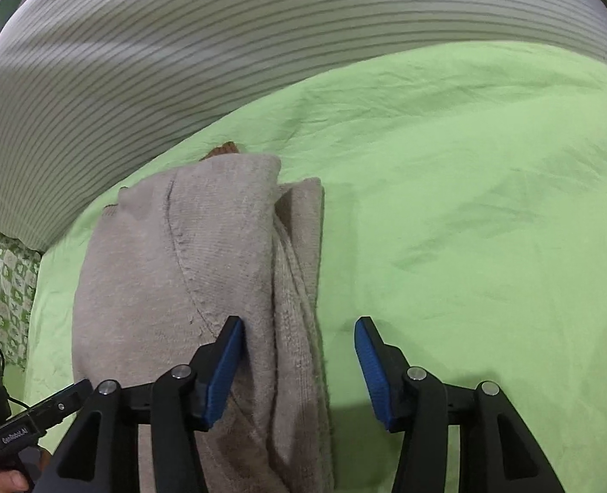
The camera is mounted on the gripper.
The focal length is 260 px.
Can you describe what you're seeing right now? I see a folded grey-brown cloth lying on light green fabric, with something striped and pale behind it and my black gripper with blue-padded fingers in front.
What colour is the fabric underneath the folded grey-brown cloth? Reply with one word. Green
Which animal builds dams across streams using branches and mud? Beavers build dams across streams with branches and mud.
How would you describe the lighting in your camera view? Soft, with faint shadows
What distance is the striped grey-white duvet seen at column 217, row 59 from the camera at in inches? Along the camera's viewing axis, the striped grey-white duvet seen at column 217, row 59 is 7.3 in out.
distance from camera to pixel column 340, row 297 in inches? The distance from the camera to pixel column 340, row 297 is 5.5 in.
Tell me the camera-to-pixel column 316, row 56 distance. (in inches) Seen from the camera, pixel column 316, row 56 lies at a depth of 7.7 in.
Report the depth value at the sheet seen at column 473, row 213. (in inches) The z-distance from the camera to the sheet seen at column 473, row 213 is 5.5 in.
